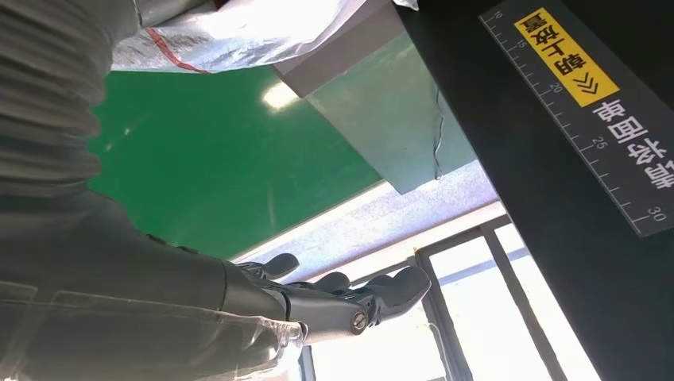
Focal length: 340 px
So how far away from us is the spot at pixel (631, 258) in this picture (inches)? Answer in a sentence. The depth is 7.7 inches.
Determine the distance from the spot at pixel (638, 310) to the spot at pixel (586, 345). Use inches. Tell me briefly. Estimated: 1.3 inches.
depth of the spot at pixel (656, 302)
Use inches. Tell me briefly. 7.2 inches, roughly.
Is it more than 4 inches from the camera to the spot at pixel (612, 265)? yes
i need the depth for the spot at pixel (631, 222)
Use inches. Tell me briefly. 7.9 inches or so.
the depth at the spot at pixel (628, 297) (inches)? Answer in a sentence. That's 7.5 inches.
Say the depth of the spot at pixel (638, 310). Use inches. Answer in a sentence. The depth is 7.3 inches.
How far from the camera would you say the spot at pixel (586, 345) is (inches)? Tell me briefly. Roughly 7.5 inches from the viewpoint.
